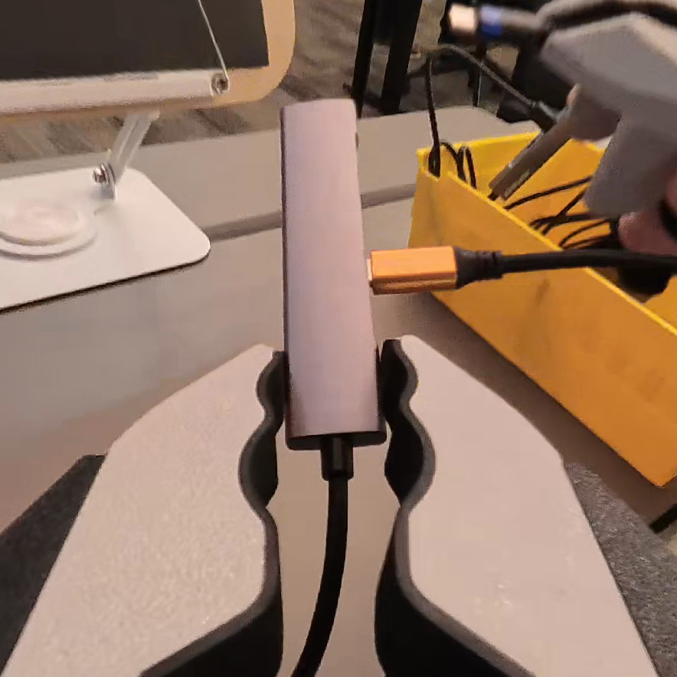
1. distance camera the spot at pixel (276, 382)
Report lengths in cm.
I'd estimate 12.1cm.
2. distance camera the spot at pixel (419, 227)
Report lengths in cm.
The spot at pixel (419, 227) sits about 50.3cm away.
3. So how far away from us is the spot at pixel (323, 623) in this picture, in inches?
I'd estimate 4.9in.
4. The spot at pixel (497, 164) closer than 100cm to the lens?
yes
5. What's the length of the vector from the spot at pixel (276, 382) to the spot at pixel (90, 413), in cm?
That's roughly 27.6cm.
